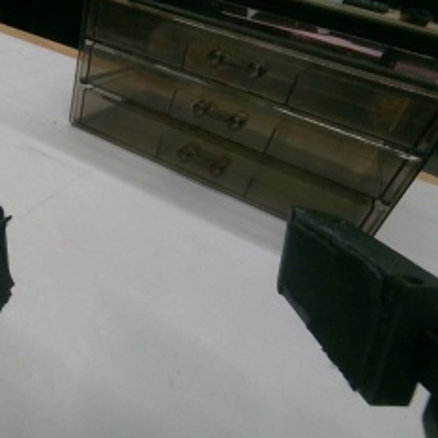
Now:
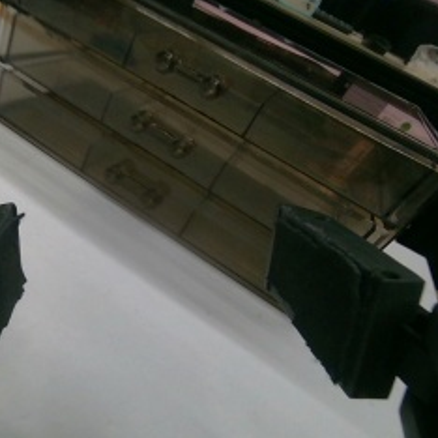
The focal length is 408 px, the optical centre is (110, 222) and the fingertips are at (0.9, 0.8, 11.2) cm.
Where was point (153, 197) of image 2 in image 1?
[218, 167]
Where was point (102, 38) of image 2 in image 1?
[161, 50]
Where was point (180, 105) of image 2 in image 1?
[232, 89]
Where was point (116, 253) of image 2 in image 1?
[195, 212]
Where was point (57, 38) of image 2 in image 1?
[125, 56]
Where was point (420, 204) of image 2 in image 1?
out of view
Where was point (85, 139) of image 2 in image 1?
[156, 132]
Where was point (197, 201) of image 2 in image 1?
[255, 166]
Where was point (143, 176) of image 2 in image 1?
[207, 153]
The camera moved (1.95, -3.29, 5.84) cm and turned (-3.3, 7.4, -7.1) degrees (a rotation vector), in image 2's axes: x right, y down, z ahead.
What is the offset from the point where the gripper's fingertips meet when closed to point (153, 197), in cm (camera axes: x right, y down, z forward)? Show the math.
In image 1: (218, 167)
Lens distortion: small
Corrected for the turn = (218, 167) rotated by (3.3, -7.4, 7.1) degrees = (171, 155)
Disparity in y = 155 − 197 = -42 px
Pixels from centre = 155 − 222 = -67 px
Depth = (focal length × move down − pixels from centre × move ahead) ÷ disparity = (408 × (-3.29) − (-67) × 5.84) ÷ (-42) = (-1342.32 − (-391.28)) ÷ (-42) = -951.04 ÷ (-42) = 22.6 cm
Right of the camera = (x − centre x) × depth ÷ focal length = (153 − 110) × 22.6 ÷ 408 = 2.4 cm
Down from the camera = (y − centre y) × depth ÷ focal length = (197 − 222) × 22.6 ÷ 408 = -1.4 cm
Offset = (right, down, depth) − fingertips = (2.4, -1.4, 22.6) − (0.9, 0.8, 11.2) = (1.5, -2.2, 11.4) cm
Would the fingertips close on that exact spot? no
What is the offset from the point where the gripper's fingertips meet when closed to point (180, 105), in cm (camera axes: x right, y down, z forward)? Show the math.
In image 1: (232, 89)
Lens distortion: small
Corrected for the turn = (232, 89) rotated by (3.3, -7.4, 7.1) degrees = (195, 80)
Disparity in y = 80 − 105 = -25 px
Pixels from centre = 80 − 222 = -142 px
Depth = (focal length × move down − pixels from centre × move ahead) ÷ disparity = (408 × (-3.29) − (-142) × 5.84) ÷ (-25) = (-1342.32 − (-829.28)) ÷ (-25) = -513.04 ÷ (-25) = 20.5 cm
Right of the camera = (x − centre x) × depth ÷ focal length = (180 − 110) × 20.5 ÷ 408 = 3.5 cm
Down from the camera = (y − centre y) × depth ÷ focal length = (105 − 222) × 20.5 ÷ 408 = -5.9 cm
Offset = (right, down, depth) − fingertips = (3.5, -5.9, 20.5) − (0.9, 0.8, 11.2) = (2.6, -6.7, 9.3) cm
Would the fingertips close on that exact spot? no
